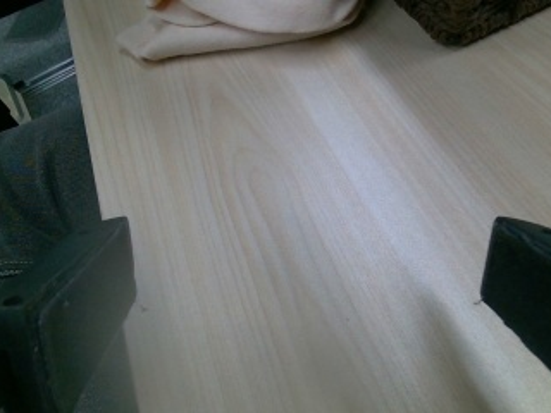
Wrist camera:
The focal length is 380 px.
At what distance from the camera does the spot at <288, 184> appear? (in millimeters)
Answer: Approximately 159 mm.
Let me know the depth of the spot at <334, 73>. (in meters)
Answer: Looks like 0.181 m.
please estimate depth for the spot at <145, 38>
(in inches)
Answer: It's roughly 8.8 in from the lens.
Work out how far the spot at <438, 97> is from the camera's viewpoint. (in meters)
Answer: It's 0.163 m away.
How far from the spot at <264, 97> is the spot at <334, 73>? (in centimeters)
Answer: Roughly 3.6 cm in a straight line.
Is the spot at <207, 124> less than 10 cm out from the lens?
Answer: no
